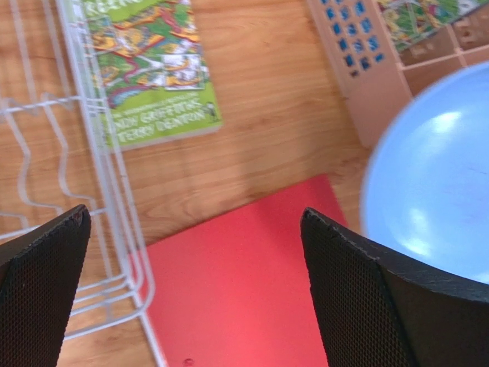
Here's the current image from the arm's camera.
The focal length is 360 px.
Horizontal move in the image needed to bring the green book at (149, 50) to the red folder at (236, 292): right.
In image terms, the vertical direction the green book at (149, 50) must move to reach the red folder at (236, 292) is down.
